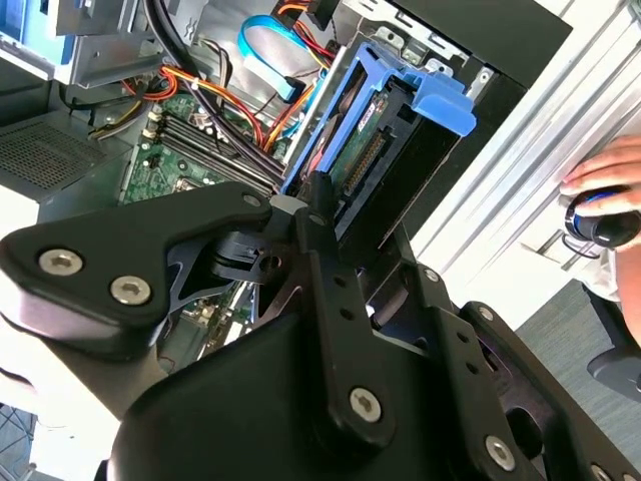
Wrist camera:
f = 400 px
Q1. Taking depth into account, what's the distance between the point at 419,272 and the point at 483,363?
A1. 3.9 cm

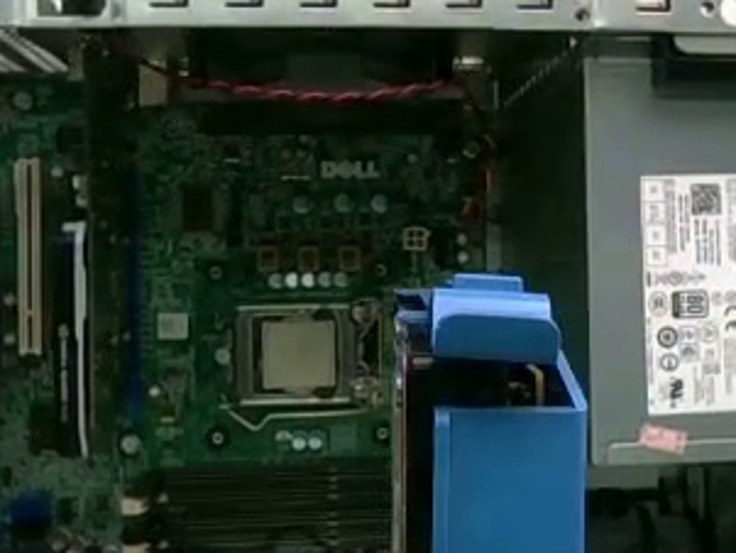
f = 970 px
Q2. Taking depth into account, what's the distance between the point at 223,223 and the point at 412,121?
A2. 10.4 cm

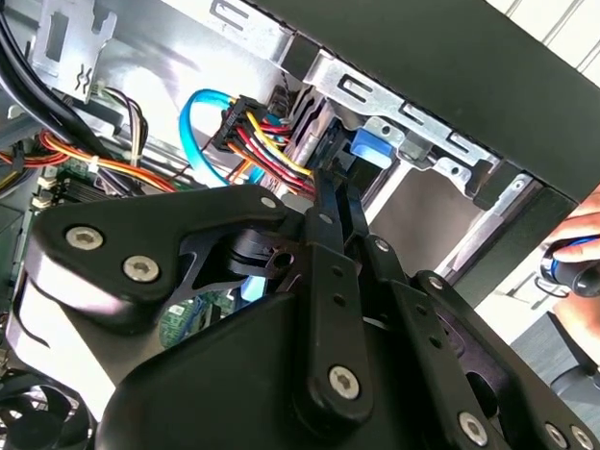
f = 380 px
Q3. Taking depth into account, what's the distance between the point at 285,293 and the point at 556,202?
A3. 12.5 cm

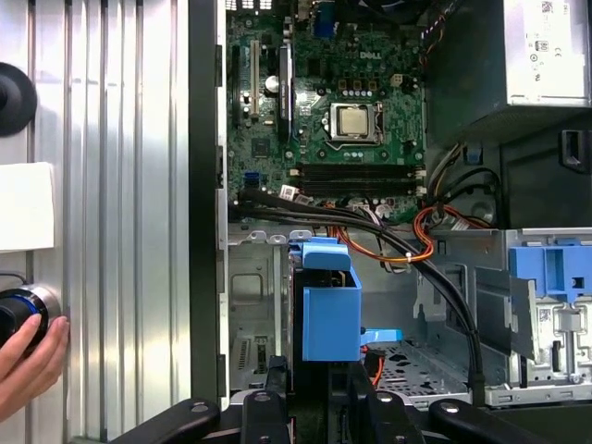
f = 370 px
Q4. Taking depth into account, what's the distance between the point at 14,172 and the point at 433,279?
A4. 46.5 cm

